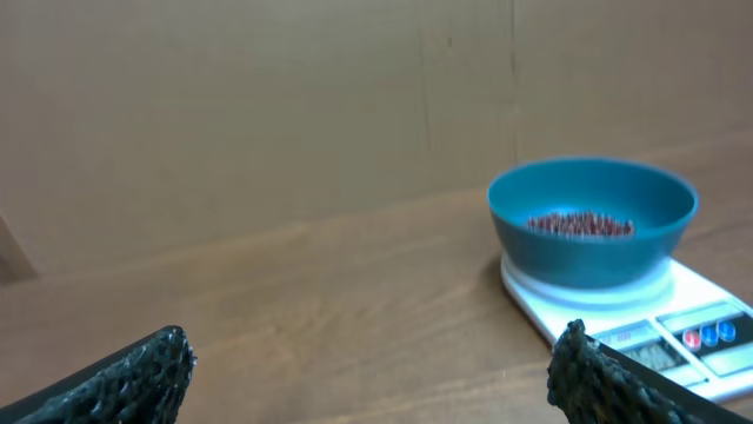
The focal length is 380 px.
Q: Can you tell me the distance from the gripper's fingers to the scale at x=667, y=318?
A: It measures 31.5 centimetres.
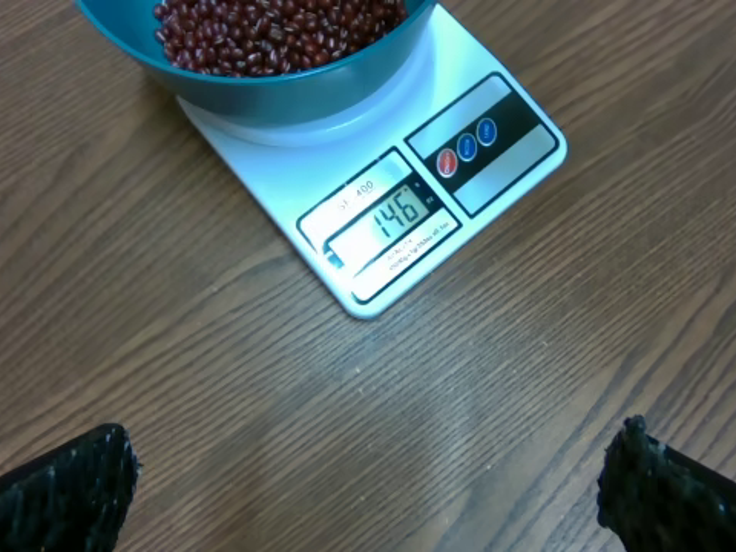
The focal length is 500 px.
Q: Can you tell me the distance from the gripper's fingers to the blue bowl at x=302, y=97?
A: It measures 15.3 centimetres.
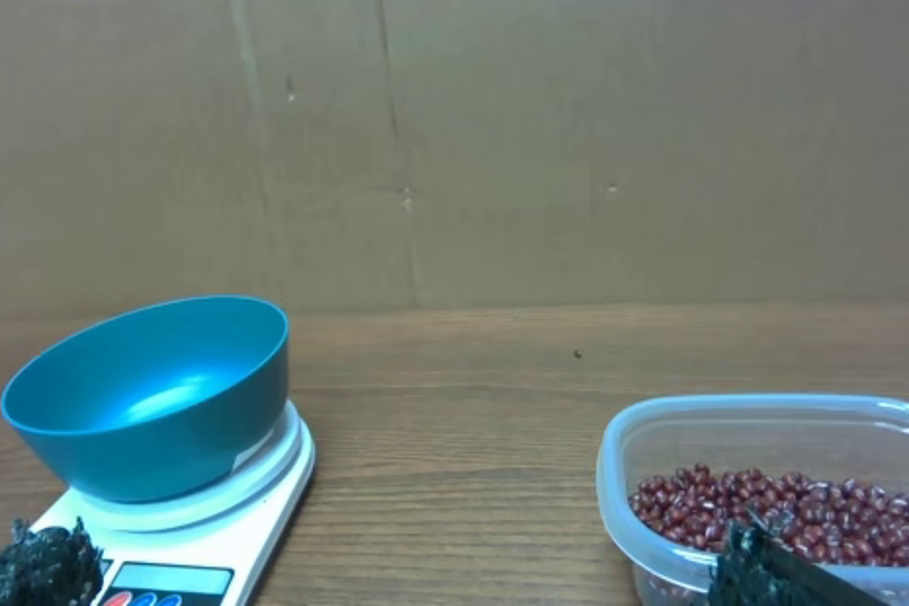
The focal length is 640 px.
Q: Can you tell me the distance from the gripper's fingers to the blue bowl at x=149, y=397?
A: It measures 39.7 centimetres.
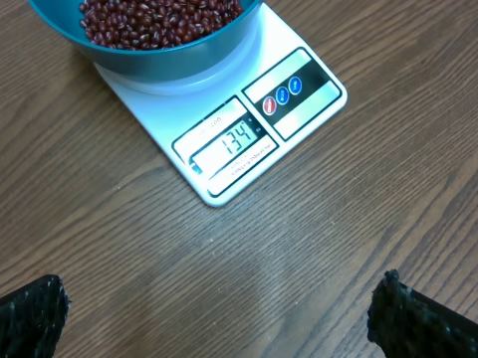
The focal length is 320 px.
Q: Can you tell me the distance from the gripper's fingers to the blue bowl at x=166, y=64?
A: It measures 15.1 centimetres.
